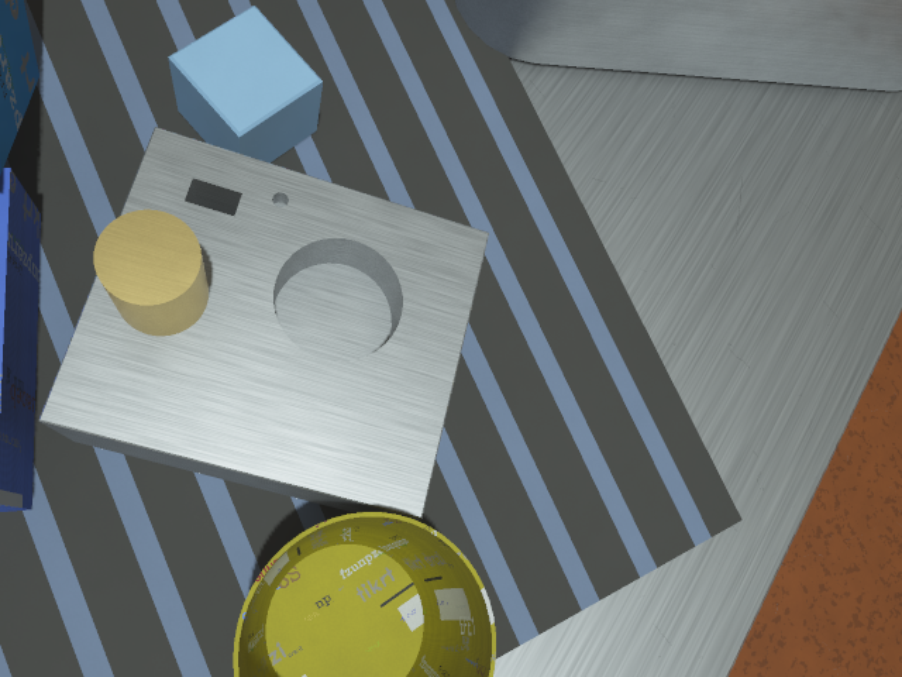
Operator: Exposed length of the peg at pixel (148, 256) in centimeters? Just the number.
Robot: 3.4
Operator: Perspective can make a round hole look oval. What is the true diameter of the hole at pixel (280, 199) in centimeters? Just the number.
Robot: 0.5
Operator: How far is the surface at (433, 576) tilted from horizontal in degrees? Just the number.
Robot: 81
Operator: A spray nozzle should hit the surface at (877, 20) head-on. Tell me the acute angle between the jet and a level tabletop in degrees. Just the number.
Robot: 0
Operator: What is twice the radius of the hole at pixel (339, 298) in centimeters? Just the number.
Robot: 4.3
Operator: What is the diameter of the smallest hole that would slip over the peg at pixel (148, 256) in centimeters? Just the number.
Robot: 2.8
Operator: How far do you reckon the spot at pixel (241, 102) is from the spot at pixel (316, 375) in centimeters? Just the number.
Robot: 10.6
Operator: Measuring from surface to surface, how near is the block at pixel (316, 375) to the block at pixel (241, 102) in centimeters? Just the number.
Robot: 1.1
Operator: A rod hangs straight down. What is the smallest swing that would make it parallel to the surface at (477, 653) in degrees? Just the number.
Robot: 3
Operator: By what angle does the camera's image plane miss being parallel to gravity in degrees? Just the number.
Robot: 70
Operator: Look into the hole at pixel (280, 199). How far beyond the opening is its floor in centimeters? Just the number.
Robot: 0.8
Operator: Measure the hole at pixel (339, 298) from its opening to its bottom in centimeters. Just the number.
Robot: 2.5
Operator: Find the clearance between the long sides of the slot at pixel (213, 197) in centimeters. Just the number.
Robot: 0.9
